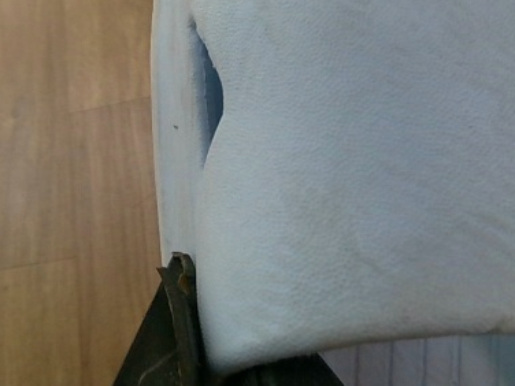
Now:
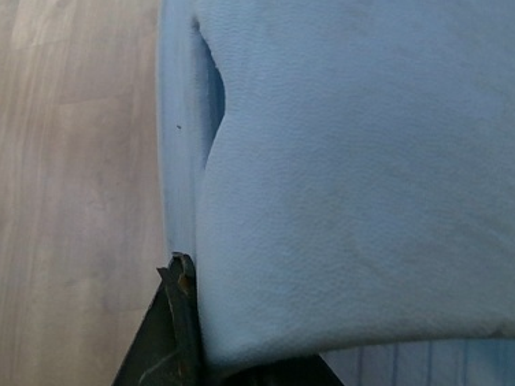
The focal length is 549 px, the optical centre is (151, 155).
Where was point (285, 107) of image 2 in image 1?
moved
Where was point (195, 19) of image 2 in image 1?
moved
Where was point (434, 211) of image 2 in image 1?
moved
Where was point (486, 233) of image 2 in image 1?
moved
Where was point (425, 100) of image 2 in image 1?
moved
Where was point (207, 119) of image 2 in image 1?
moved
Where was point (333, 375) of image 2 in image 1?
on the gripper
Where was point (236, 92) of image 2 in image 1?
moved
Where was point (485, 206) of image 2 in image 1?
moved
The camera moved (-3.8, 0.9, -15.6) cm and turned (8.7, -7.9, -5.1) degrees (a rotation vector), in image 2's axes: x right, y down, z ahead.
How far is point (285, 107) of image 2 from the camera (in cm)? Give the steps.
In image 1: it moved, so can't triangulate
Estimated depth ≈ 7.4 cm
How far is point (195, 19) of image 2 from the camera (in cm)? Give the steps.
In image 1: it moved, so can't triangulate
Estimated depth ≈ 9.5 cm
